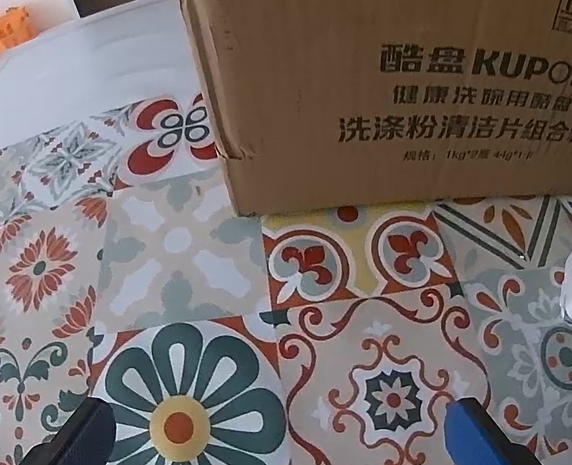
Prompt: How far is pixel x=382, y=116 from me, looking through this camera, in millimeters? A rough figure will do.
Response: 159

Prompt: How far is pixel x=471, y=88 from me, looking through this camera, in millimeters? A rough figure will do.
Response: 147

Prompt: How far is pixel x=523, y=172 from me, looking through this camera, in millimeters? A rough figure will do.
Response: 188

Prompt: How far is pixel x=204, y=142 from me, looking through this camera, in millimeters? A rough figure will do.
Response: 257

